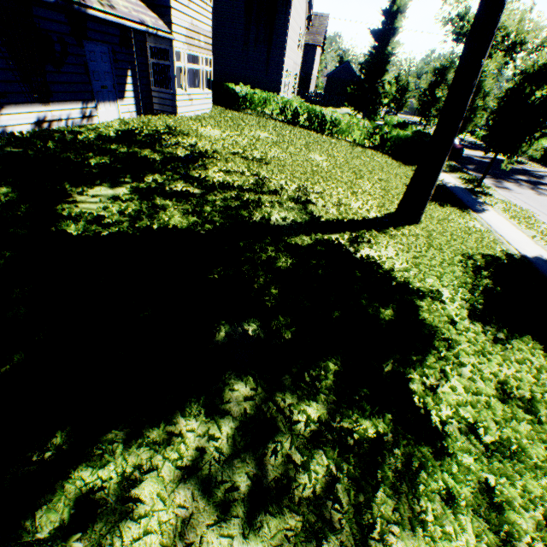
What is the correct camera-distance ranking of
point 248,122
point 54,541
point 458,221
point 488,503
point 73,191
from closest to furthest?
point 54,541
point 488,503
point 73,191
point 458,221
point 248,122

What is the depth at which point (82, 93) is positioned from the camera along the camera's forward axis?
8742 millimetres

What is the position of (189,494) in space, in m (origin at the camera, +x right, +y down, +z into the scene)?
(-0.64, 1.68, 2.07)

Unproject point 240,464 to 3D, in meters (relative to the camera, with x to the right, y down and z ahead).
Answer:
(-0.28, 1.63, 2.33)

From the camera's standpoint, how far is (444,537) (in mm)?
2260

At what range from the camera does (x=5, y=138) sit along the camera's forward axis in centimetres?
650

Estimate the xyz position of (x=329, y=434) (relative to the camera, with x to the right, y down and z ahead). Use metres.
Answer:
(0.55, 1.59, 2.70)

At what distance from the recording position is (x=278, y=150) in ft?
38.7

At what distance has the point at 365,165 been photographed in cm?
1416

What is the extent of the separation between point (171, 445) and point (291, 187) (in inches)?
299

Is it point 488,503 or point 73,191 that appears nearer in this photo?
point 488,503

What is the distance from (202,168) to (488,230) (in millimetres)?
10354

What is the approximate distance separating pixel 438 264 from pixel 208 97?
14.6m

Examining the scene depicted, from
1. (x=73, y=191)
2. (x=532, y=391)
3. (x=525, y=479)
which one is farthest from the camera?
(x=73, y=191)

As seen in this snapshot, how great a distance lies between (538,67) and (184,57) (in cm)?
1585

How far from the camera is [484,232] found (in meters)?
9.97

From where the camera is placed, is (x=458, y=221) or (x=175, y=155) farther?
(x=458, y=221)

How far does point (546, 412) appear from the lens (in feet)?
12.6

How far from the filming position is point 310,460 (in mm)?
2402

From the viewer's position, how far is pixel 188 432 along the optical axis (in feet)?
7.86

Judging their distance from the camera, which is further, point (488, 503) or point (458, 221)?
point (458, 221)

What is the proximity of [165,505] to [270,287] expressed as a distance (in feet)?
8.95

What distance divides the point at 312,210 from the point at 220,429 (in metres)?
5.78
